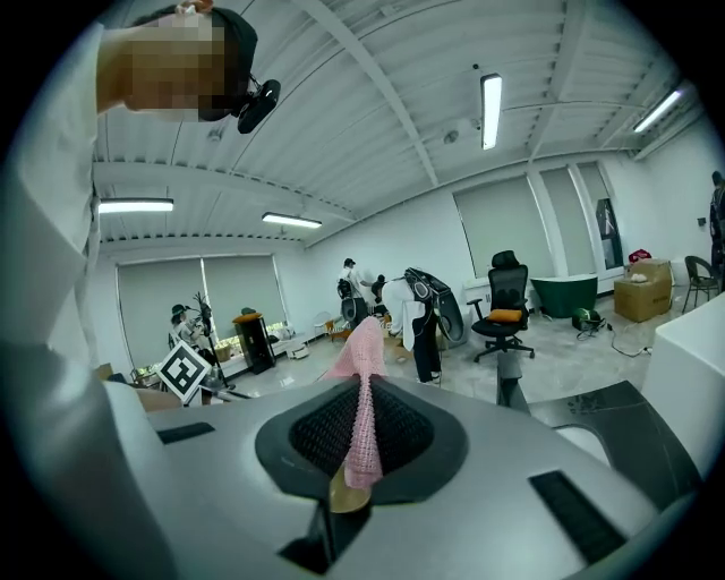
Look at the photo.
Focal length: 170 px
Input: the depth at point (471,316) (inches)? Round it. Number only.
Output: 92
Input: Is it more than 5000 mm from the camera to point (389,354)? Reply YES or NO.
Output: NO
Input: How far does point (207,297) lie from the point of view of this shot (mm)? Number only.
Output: 2602
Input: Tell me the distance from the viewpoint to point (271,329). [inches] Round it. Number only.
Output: 142
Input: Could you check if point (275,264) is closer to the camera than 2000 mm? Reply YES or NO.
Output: NO
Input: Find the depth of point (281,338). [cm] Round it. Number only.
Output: 357
